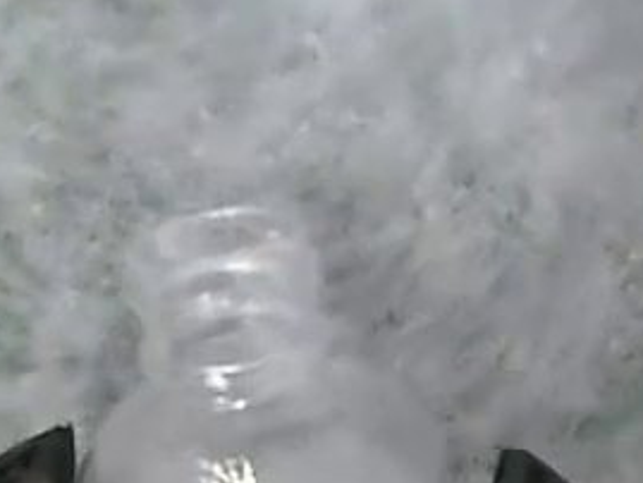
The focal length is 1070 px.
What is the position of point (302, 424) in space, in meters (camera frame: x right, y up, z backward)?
(-0.002, -0.023, -0.135)

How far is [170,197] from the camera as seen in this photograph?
0.134 m

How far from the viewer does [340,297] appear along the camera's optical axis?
5.59 inches

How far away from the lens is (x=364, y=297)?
5.63 inches

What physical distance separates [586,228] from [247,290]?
0.153 ft

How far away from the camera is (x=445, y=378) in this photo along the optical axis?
149mm

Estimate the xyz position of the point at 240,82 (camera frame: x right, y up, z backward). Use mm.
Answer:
(-10, 19, -133)

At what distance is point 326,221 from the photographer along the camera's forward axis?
139 millimetres

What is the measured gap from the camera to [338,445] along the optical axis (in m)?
0.136

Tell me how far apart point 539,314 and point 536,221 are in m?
0.013

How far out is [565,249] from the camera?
14.8cm

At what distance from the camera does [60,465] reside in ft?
0.409

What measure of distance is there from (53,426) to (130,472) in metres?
0.013

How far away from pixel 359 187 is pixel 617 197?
3.5cm

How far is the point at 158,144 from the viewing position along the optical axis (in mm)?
132

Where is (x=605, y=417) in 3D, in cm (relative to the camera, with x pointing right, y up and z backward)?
(4.0, -2.5, -15.6)

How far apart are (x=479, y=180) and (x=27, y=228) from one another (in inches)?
2.29

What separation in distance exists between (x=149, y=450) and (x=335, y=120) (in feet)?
0.155
